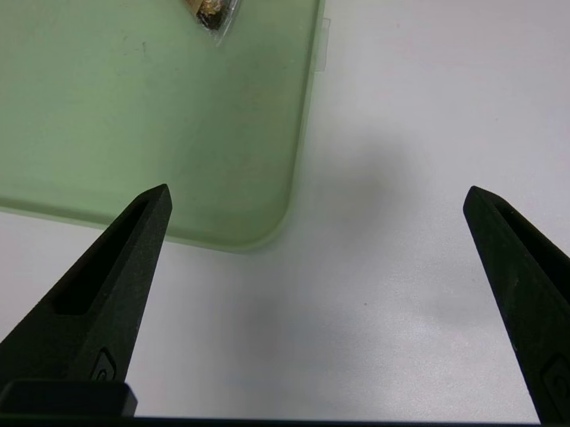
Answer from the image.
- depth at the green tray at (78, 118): 24.5 cm
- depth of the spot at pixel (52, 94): 24.8 cm
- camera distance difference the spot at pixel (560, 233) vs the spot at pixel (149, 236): 10.1 cm
